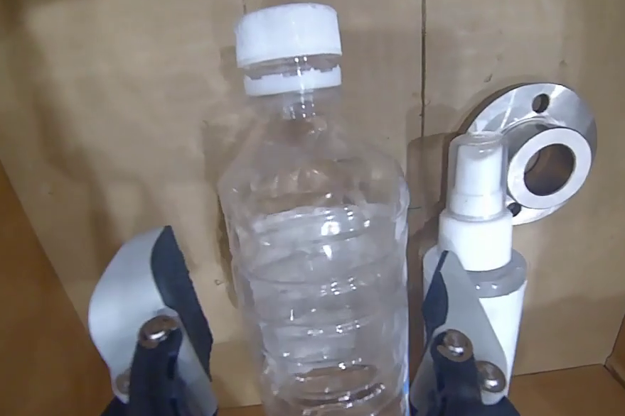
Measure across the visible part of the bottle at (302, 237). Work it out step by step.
Physical span ≈ 6.3 cm
Endpoints: (231, 249), (406, 220)
Span in the image = sqrt((406 - 231)^2 + (249 - 220)^2) = 177 px
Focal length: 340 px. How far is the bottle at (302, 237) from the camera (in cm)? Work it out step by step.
Depth = focal length * physical span / span in the image = 340 * 6.3 / 177 = 12.1 cm
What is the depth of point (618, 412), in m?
0.17
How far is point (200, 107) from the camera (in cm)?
13.6
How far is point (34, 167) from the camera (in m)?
0.14
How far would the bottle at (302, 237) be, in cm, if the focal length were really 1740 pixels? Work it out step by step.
Depth = focal length * physical span / span in the image = 1740 * 6.3 / 177 = 61.9 cm
